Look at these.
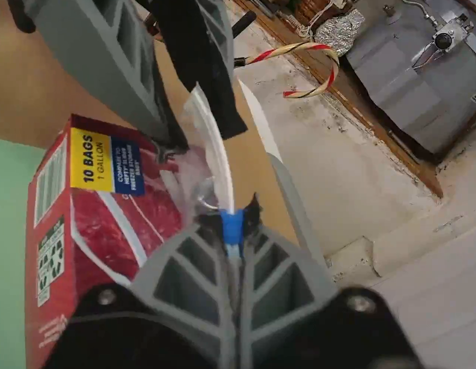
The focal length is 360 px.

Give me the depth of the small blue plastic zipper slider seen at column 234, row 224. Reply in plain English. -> Relative to the camera, the small blue plastic zipper slider seen at column 234, row 224 sits at a depth of 0.12 metres.
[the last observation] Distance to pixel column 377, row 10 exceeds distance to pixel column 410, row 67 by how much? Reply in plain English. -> The depth gap between pixel column 410, row 67 and the farther pixel column 377, row 10 is 0.21 metres.
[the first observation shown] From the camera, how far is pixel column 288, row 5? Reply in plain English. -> The z-distance from the camera to pixel column 288, row 5 is 1.42 metres.
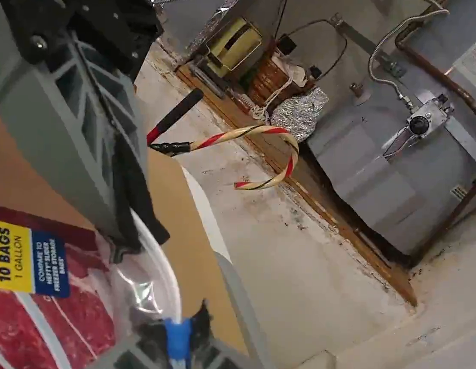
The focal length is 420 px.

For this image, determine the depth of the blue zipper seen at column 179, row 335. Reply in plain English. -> The blue zipper seen at column 179, row 335 is at a depth of 0.11 metres.
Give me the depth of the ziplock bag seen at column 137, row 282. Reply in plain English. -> The image puts the ziplock bag seen at column 137, row 282 at a depth of 0.14 metres.
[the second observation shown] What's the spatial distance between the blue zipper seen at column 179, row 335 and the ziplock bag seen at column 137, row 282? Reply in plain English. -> The direct distance between the blue zipper seen at column 179, row 335 and the ziplock bag seen at column 137, row 282 works out to 0.03 metres.
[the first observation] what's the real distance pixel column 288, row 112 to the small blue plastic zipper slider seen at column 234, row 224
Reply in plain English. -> Pixel column 288, row 112 and the small blue plastic zipper slider seen at column 234, row 224 are 1.24 metres apart.
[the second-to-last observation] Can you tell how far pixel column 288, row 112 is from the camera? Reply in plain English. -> The distance from the camera to pixel column 288, row 112 is 1.31 metres.
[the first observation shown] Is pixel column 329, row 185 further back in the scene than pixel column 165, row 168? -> yes
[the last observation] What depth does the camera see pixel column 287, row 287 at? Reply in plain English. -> Pixel column 287, row 287 appears at a camera distance of 1.46 metres.
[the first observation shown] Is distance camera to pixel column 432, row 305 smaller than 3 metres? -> yes
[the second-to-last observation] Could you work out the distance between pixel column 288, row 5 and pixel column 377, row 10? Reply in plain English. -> The 3D distance between pixel column 288, row 5 and pixel column 377, row 10 comes to 0.39 metres.
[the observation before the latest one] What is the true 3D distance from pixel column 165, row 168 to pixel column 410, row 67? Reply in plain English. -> The distance from pixel column 165, row 168 to pixel column 410, row 67 is 1.31 metres.
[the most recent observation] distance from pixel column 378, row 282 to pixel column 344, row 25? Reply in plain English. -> The straight-line distance between pixel column 378, row 282 and pixel column 344, row 25 is 1.01 metres.
